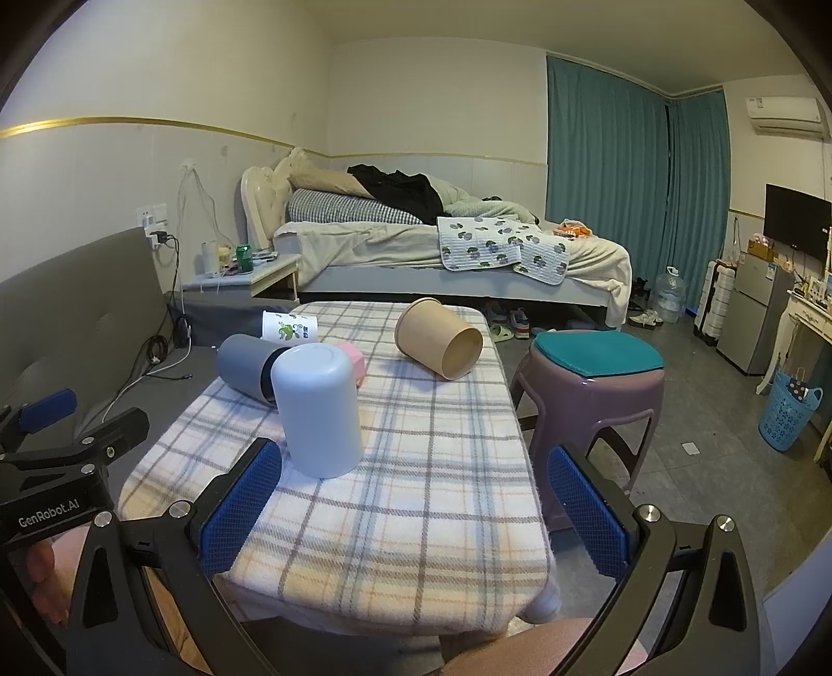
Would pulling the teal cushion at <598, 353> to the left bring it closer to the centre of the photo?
Yes.

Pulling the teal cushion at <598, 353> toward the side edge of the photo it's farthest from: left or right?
Left.

